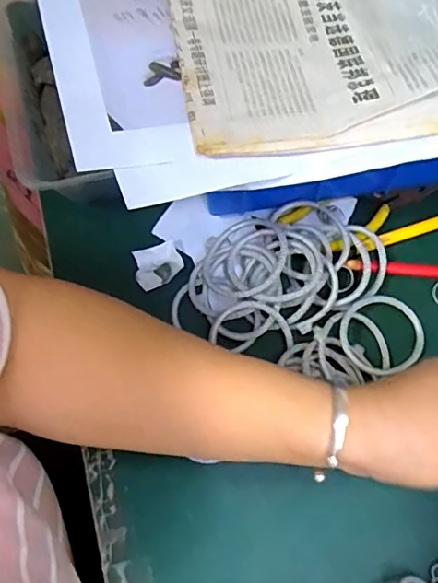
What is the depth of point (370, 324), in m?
0.367
